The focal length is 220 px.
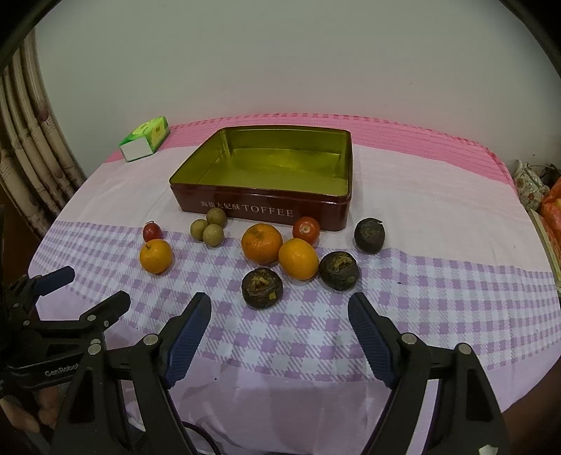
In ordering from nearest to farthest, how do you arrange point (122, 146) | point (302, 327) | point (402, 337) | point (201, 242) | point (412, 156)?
point (402, 337) < point (302, 327) < point (201, 242) < point (412, 156) < point (122, 146)

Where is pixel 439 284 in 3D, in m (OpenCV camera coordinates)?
(0.178, 0.052, 0.187)

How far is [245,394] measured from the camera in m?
0.146

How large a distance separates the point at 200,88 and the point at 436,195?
2.009 ft

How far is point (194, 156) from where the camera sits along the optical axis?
0.306 metres

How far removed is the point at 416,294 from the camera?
18.5 centimetres

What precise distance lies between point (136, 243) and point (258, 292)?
0.208 metres

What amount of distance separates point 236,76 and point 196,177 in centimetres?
33.2

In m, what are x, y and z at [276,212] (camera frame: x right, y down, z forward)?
(-0.003, -0.029, 0.246)

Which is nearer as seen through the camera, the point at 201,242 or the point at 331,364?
the point at 331,364

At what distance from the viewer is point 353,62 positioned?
35.3cm

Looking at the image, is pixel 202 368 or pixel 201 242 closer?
pixel 202 368

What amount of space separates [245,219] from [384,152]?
290 millimetres

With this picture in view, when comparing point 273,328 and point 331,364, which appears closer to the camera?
point 331,364

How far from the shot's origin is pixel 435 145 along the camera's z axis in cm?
36.9

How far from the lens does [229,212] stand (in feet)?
0.879

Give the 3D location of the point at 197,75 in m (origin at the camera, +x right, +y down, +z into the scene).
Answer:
(-0.221, -0.442, 0.431)

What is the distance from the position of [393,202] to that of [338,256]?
141 millimetres

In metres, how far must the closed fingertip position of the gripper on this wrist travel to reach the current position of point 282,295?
0.077

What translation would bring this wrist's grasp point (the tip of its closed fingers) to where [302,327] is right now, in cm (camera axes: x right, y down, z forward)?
(2.0, 4.4, 5.2)

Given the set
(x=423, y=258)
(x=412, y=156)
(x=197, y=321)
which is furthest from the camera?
(x=412, y=156)

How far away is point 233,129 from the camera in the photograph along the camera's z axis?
35.7 centimetres

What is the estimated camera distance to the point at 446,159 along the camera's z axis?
1.104 feet

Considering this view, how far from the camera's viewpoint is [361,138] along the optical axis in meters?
0.391

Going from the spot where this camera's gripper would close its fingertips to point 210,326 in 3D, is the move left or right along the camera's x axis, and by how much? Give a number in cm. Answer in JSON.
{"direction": "left", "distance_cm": 6.7}

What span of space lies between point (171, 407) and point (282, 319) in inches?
5.90

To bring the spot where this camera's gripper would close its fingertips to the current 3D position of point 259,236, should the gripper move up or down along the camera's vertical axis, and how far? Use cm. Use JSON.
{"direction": "up", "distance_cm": 3.7}
